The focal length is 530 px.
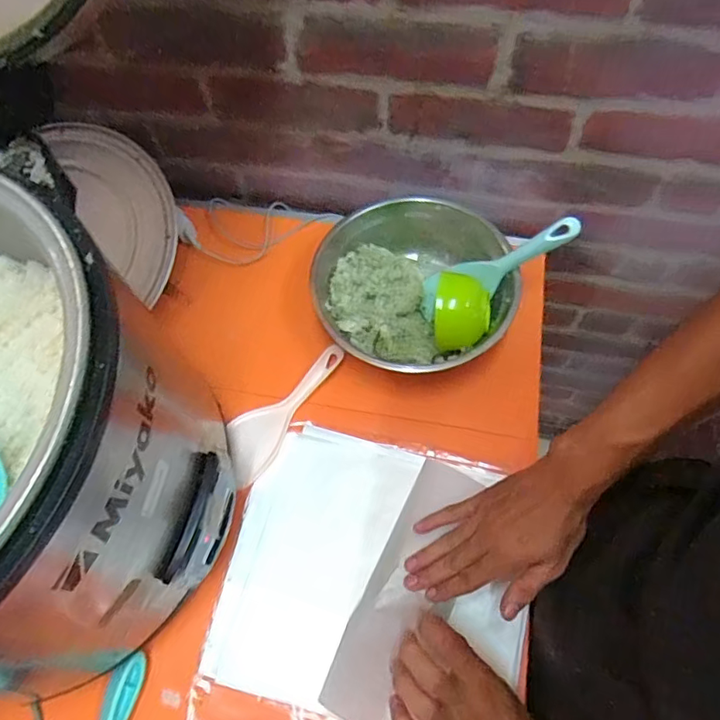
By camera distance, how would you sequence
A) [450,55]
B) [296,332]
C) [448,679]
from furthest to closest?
1. [296,332]
2. [450,55]
3. [448,679]

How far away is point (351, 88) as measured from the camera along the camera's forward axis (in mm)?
582

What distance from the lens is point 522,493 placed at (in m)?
0.461

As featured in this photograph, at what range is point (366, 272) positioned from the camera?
643 millimetres

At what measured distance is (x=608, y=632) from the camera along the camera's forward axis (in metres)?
0.374

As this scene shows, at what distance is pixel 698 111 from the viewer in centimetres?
53.0

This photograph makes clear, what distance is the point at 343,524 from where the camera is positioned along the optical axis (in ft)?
1.846

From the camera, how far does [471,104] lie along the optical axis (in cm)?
57.2

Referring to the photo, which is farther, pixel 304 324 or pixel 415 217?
pixel 304 324

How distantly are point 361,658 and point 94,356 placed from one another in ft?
1.221

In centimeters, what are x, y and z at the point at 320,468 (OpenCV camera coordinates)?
(-4.4, 11.9, 58.3)

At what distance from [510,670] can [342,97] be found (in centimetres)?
61.0

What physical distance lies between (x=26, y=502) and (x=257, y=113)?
52.1cm

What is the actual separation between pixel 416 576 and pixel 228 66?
56.9cm

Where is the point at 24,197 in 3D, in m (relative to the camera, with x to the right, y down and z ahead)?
(-0.223, -0.108, 0.352)

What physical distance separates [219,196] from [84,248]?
472 millimetres

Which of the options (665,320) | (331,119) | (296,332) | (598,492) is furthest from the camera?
(665,320)

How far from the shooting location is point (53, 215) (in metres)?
0.349

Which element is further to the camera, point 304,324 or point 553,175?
point 304,324

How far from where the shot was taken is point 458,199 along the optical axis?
69.9cm

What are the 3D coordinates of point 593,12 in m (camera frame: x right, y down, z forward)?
(0.207, -0.308, 0.471)

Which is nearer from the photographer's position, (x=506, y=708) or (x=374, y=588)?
(x=506, y=708)

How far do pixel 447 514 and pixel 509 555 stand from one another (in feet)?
0.234
